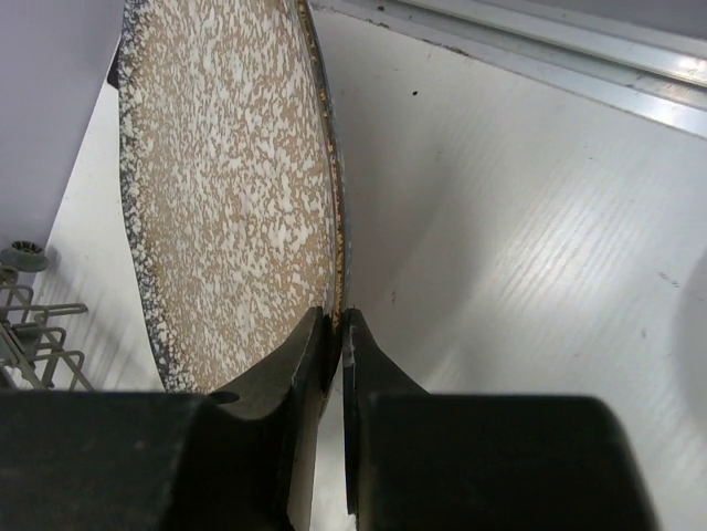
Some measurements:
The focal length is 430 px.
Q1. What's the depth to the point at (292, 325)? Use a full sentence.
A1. The point at (292, 325) has a depth from the camera of 17.9 cm.

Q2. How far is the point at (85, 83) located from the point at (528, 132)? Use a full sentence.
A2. The distance from the point at (85, 83) to the point at (528, 132) is 37.2 cm.

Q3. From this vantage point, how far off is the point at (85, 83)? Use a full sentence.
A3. The point at (85, 83) sits 37.2 cm from the camera.

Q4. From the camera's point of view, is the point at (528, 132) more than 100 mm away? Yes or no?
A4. yes

